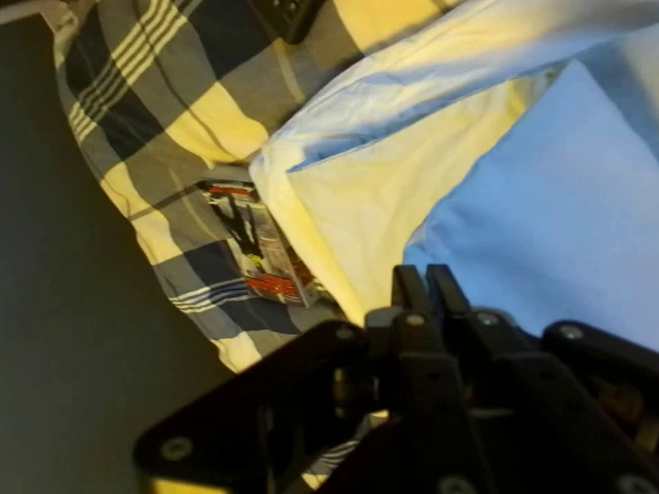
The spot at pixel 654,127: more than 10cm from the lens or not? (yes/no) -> Yes
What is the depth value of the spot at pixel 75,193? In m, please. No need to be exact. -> Roughly 1.83m.
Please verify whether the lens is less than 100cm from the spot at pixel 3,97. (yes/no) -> No
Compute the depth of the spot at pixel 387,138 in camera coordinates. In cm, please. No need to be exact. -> 32cm from the camera.
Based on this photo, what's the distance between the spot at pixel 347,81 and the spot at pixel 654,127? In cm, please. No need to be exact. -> roughly 21cm
